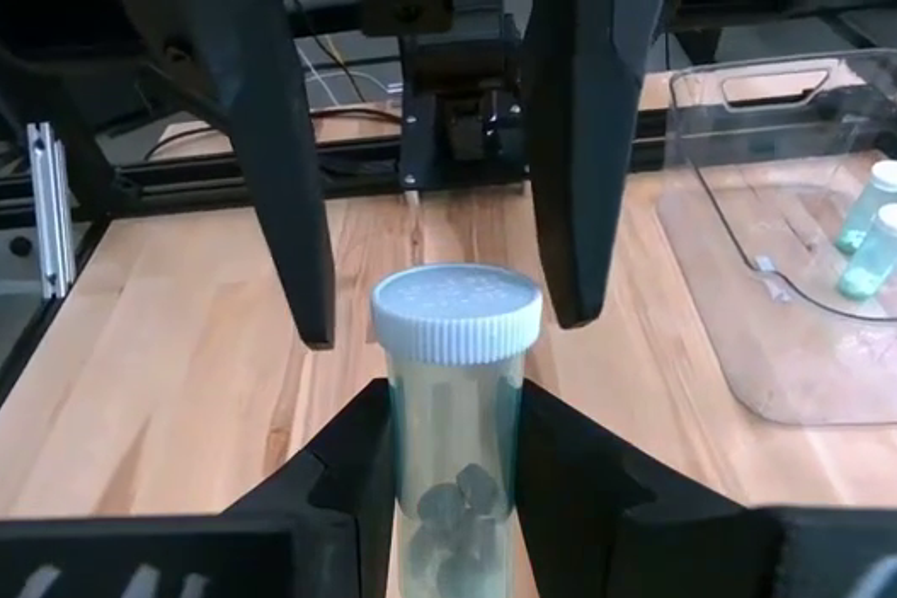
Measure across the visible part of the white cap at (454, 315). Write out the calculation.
Real size ≈ 2.6 cm
Edge pixels: (373, 315), (540, 315)
Size in the image = 540 − 373 = 167 px
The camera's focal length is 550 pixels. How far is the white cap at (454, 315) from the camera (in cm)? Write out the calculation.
Depth = focal length × real size / size in the image = 550 × 2.6 / 167 = 8.6 cm
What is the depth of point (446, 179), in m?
0.496
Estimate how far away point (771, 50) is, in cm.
226.5
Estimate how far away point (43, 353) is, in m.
0.435
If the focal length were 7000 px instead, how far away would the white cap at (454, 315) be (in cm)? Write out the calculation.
Depth = focal length × real size / size in the image = 7000 × 2.6 / 167 = 109.0 cm
